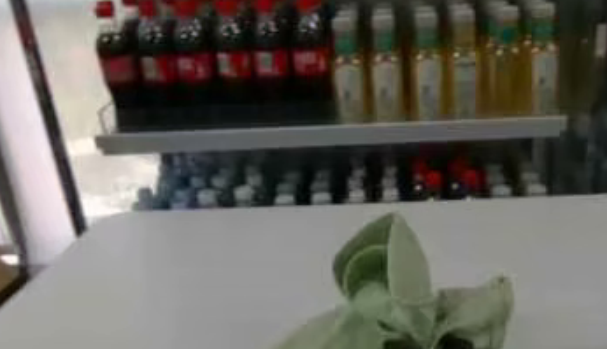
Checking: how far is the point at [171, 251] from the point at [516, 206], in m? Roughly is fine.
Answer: About 0.33 m.
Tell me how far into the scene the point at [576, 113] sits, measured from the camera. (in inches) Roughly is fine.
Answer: About 39 in.
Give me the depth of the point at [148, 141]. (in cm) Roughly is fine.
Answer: About 115 cm.
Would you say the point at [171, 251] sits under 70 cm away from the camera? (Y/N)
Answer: Y.
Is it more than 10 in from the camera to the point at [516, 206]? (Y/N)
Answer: Y.
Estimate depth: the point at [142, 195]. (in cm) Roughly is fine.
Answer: About 127 cm.
